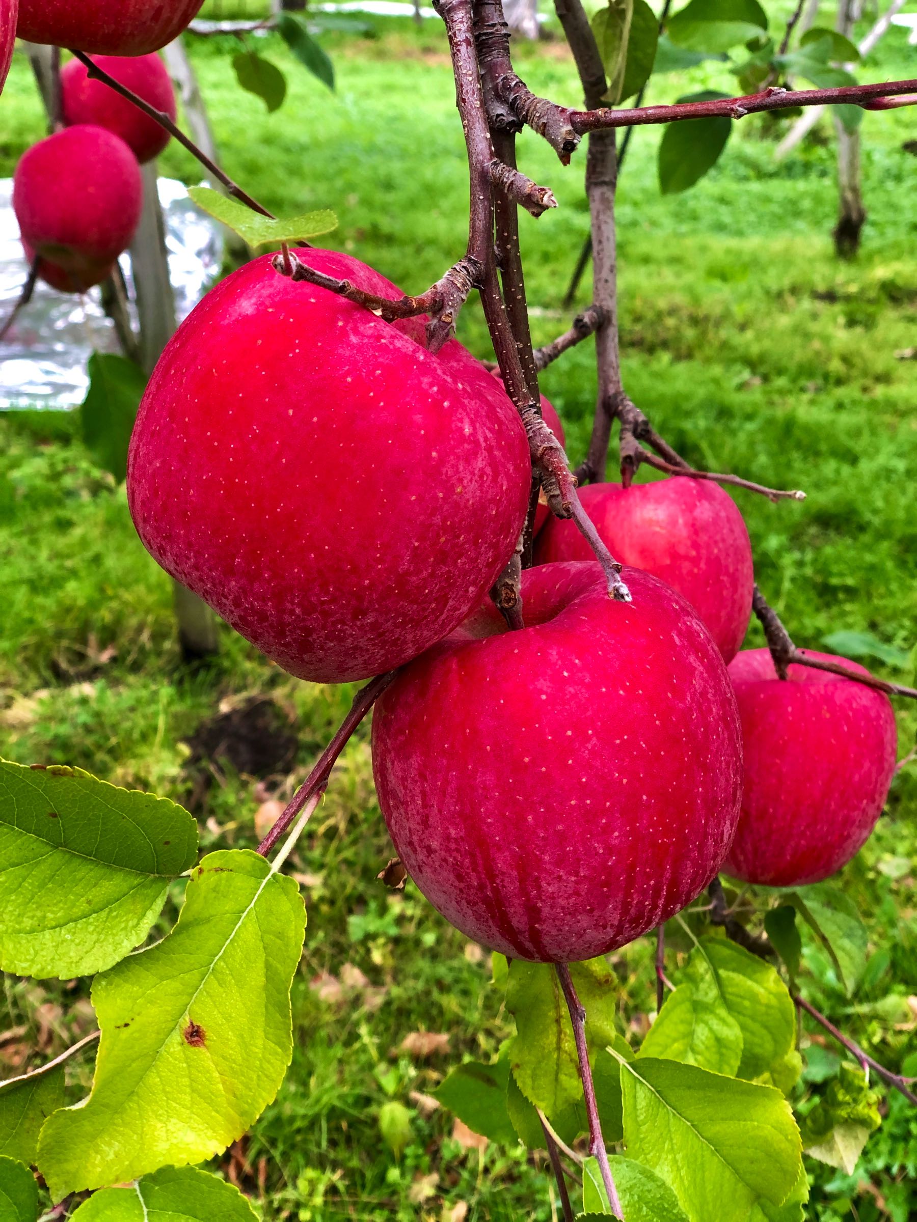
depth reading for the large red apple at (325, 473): 28 cm
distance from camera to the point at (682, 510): 41 cm
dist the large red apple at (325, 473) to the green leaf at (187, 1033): 12 cm
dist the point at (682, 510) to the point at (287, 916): 18 cm
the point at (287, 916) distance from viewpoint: 29 cm
